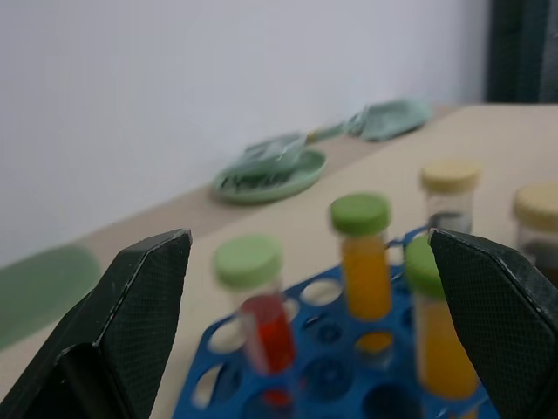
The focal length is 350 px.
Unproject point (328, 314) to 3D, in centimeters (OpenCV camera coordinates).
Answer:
(3.2, 6.6, 22.6)

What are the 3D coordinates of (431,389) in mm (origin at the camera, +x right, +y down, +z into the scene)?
(73, 84, 163)

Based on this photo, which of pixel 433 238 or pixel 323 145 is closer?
pixel 433 238

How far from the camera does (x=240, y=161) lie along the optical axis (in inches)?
23.34

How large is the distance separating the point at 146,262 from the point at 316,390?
14.4 centimetres

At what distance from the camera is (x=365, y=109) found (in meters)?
0.72

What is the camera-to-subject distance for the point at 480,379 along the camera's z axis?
0.08m

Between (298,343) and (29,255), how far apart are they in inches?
19.37

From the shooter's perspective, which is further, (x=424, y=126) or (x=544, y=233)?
(x=424, y=126)

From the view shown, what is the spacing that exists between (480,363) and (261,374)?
0.466 ft

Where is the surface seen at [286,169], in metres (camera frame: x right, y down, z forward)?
(0.012, -0.070, 0.546)

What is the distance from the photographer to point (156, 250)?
77 millimetres

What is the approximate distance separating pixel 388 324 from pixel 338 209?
0.08m

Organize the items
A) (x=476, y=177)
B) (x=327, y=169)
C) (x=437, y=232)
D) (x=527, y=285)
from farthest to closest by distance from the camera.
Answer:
(x=327, y=169), (x=476, y=177), (x=437, y=232), (x=527, y=285)

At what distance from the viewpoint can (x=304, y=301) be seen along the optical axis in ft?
0.79

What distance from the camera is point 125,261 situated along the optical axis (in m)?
0.07

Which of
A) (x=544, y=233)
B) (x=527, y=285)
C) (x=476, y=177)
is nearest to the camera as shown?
(x=527, y=285)

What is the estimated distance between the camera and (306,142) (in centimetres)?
56.8

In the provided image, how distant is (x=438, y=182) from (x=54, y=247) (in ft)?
1.81

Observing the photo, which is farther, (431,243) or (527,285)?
(431,243)

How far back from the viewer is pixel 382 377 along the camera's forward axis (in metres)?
0.18

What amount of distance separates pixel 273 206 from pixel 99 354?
0.46 metres

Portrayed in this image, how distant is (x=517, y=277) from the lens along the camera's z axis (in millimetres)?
67
